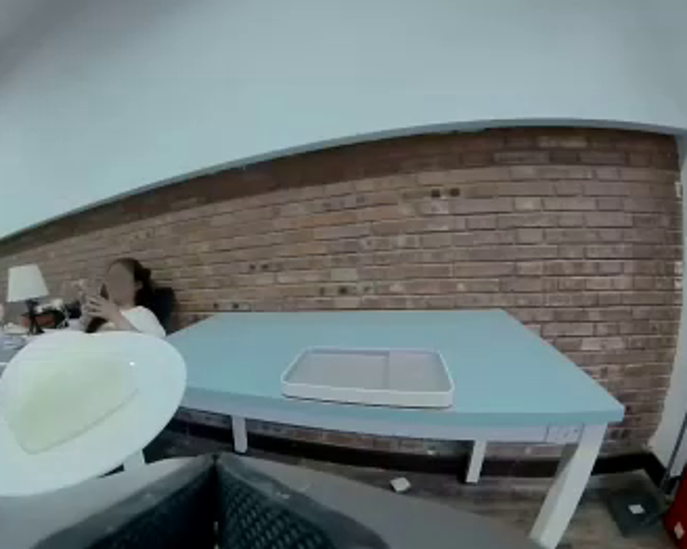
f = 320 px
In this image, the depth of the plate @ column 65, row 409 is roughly 108 millimeters.
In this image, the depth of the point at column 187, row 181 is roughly 1445 millimeters.
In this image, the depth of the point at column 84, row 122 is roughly 1341 millimeters.
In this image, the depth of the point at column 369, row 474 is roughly 1369 millimeters.
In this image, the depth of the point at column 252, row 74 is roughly 1219 millimeters.
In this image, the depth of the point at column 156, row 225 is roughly 1495 millimeters.
